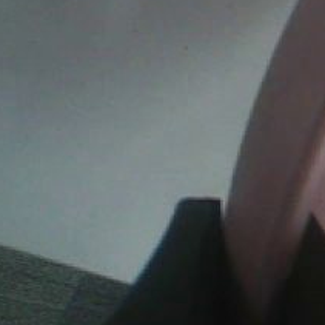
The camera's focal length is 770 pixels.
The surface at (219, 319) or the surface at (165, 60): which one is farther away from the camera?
The surface at (165, 60).
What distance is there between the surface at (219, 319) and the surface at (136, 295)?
0.6 inches.
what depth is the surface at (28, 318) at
42.3 inches.
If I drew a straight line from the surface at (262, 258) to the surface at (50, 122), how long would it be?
4.6 inches.
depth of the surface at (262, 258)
3.6 inches.
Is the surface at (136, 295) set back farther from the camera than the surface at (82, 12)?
No.
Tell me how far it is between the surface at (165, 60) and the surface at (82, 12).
1.1 inches.
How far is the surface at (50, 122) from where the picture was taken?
7.9 inches.
